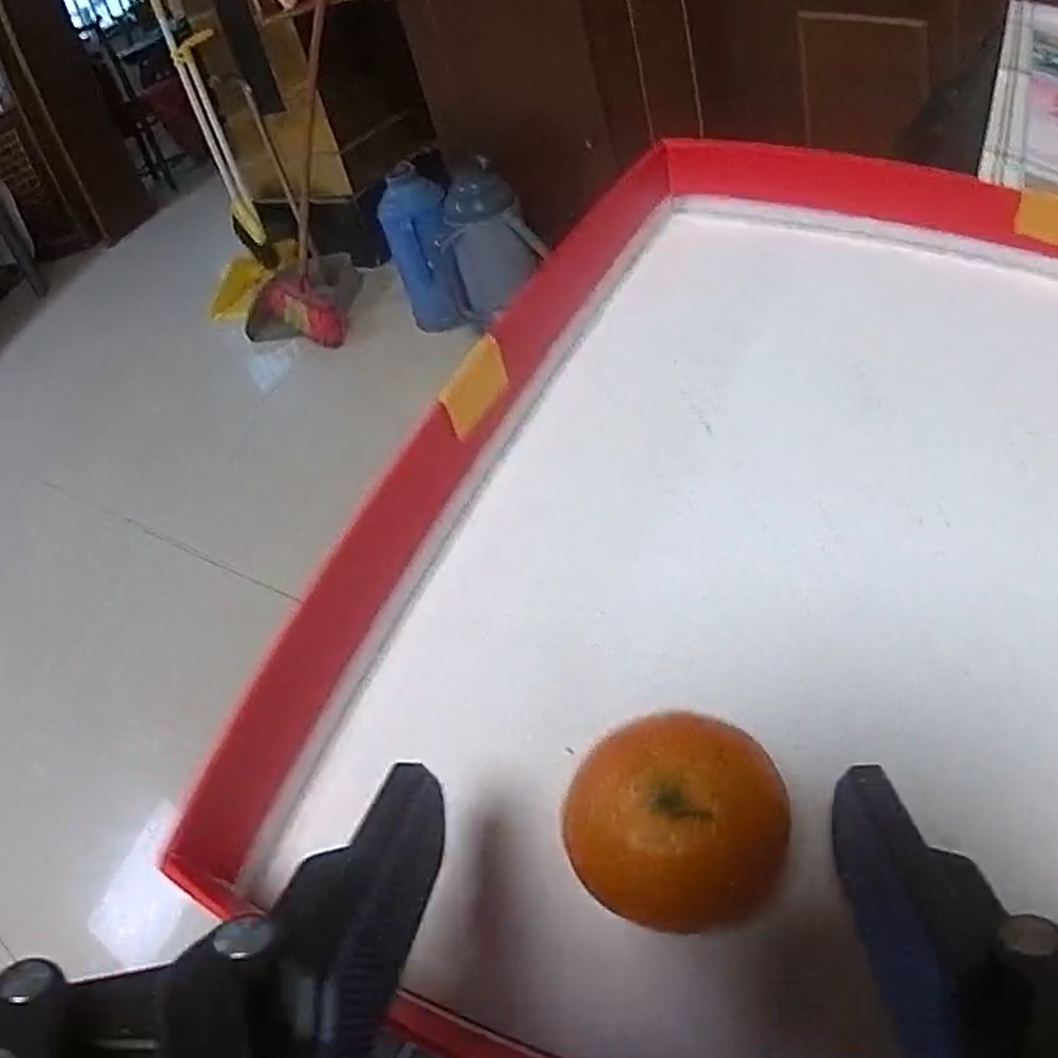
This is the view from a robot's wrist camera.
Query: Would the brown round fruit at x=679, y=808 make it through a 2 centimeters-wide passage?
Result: nope
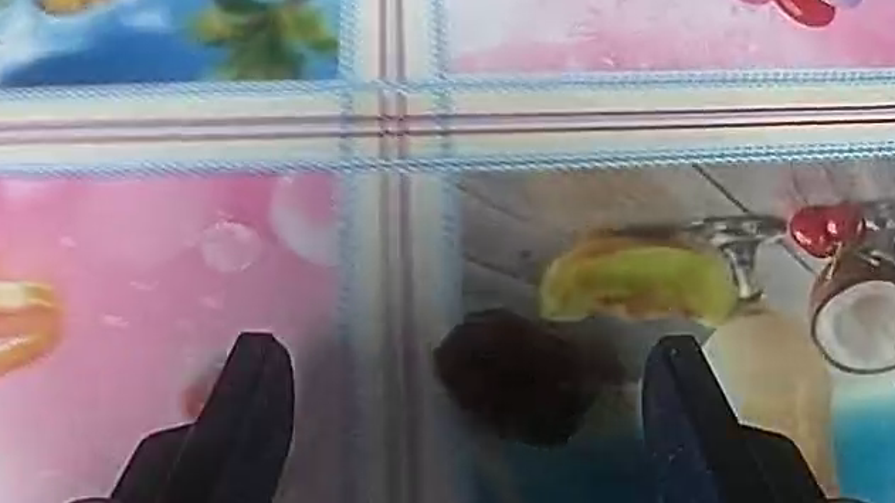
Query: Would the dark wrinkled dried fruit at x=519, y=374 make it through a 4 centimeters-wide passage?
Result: yep
